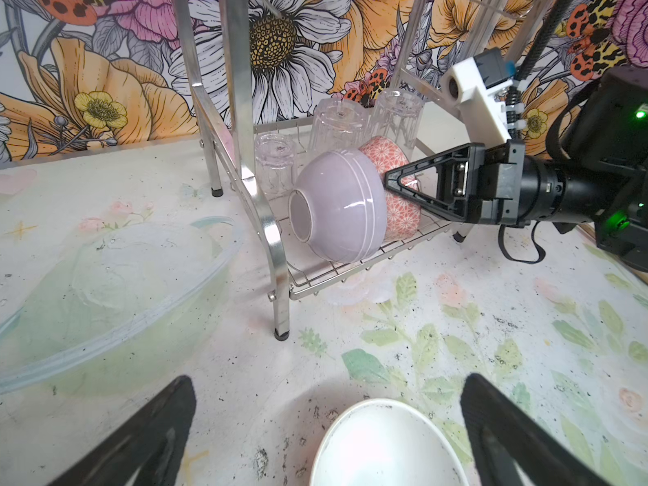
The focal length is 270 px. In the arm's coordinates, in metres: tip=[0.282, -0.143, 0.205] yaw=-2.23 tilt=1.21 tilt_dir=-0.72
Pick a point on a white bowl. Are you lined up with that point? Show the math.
White bowl: pixel (338, 196)
Where the gripper would land if it went straight down: (295, 461)
Gap right in the picture ≈ 0.018 m
Gap up in the picture ≈ 0.165 m
Picture right, in the arm's axes = (cos(yaw), sin(yaw)) = (cos(-2.23), sin(-2.23)) = (-0.612, -0.790)
Picture up, in the arm's axes = (-sin(yaw), cos(yaw)) = (0.790, -0.612)
Move = gap right × picture right + gap up × picture up = 0.018 × (-0.612, -0.790) + 0.165 × (0.790, -0.612) = (0.119, -0.115) m
Goal = tip + move = (0.282, -0.143) + (0.119, -0.115) = (0.401, -0.258) m
Distance to move = √(0.119² + (-0.115)²) = 0.165 m
Lined up (within 0.02 m)? 0.165 ≥ 0.02, so no
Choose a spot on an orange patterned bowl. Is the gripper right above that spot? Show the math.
Orange patterned bowl: pixel (403, 213)
Where the gripper would land if it went straight down: (295, 461)
Gap right in the picture ≈ 0.089 m
Gap up in the picture ≈ 0.175 m
Picture right, in the arm's axes = (cos(yaw), sin(yaw)) = (cos(-2.23), sin(-2.23)) = (-0.612, -0.790)
Picture up, in the arm's axes = (-sin(yaw), cos(yaw)) = (0.790, -0.612)
Move = gap right × picture right + gap up × picture up = 0.089 × (-0.612, -0.790) + 0.175 × (0.790, -0.612) = (0.084, -0.177) m
Goal = tip + move = (0.282, -0.143) + (0.084, -0.177) = (0.366, -0.320) m
Distance to move = √(0.084² + (-0.177)²) = 0.196 m
Lined up (within 0.02 m)? 0.196 ≥ 0.02, so no
